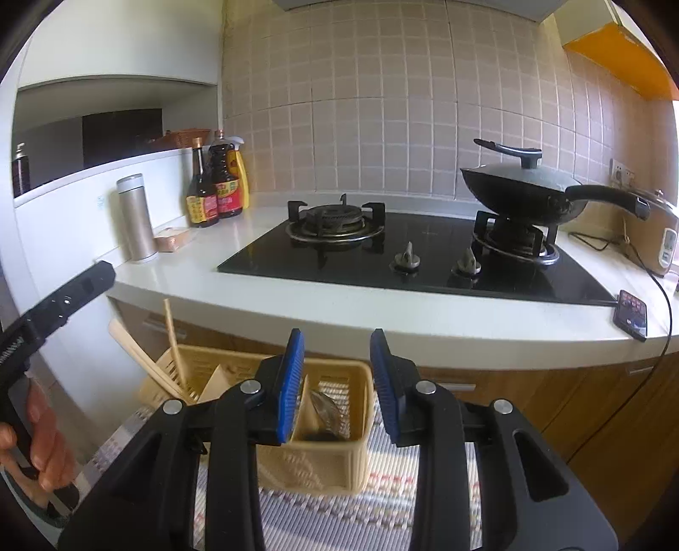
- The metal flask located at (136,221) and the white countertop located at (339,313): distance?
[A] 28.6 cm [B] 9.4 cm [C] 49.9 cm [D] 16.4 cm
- [C]
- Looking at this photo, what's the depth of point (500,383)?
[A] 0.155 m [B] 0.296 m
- [B]
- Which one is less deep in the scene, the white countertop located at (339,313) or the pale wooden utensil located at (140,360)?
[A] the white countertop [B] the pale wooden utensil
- [B]
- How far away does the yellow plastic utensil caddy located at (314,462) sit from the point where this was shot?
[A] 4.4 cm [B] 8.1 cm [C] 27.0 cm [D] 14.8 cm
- [D]
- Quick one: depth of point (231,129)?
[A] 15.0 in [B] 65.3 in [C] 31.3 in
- [C]
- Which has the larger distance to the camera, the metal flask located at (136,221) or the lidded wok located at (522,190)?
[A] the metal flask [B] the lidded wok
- [A]
